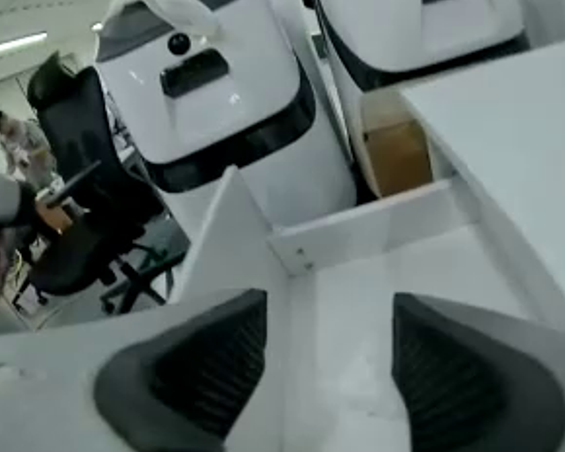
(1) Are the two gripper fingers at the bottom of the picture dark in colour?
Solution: Yes, they're dark.
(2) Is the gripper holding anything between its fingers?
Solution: No, there is nothing held between the fingers.
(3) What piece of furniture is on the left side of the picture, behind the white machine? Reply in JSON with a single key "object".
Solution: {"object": "black office chair"}
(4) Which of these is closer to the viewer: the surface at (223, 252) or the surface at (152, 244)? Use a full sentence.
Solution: Of the surface at (223, 252) and the surface at (152, 244), the one in front from the camera's view is the surface at (223, 252).
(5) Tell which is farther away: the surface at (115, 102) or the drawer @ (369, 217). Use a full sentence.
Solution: For the surface at (115, 102) versus the drawer @ (369, 217), the deeper object is the surface at (115, 102).
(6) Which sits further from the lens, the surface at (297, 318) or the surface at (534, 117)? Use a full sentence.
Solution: Between the surface at (534, 117) and the surface at (297, 318), the one lying at greater depth is the surface at (297, 318).
